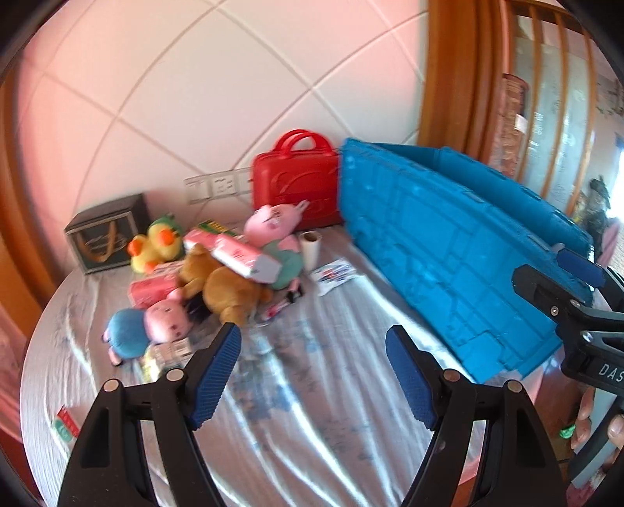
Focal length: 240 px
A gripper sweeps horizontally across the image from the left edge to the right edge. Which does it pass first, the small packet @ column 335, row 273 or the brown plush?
the brown plush
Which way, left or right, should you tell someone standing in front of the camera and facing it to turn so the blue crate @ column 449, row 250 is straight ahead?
left
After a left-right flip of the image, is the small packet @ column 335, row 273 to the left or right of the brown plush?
left
